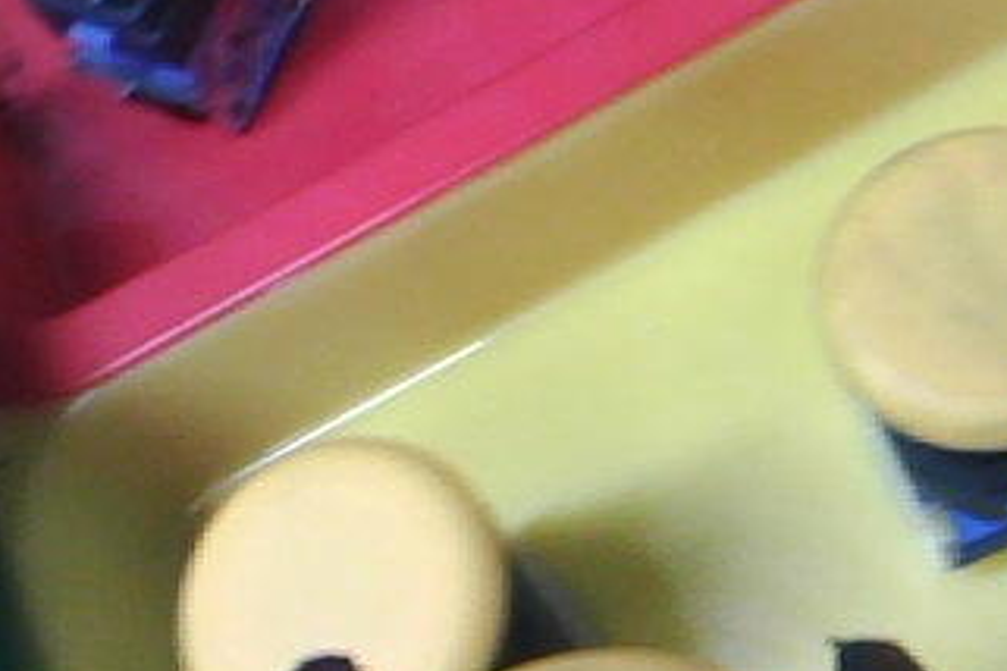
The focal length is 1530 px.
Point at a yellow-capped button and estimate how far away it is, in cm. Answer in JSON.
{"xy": [989, 271], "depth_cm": 16.9}
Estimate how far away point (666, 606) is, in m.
0.24
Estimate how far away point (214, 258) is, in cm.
24.6
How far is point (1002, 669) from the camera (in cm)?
22.9
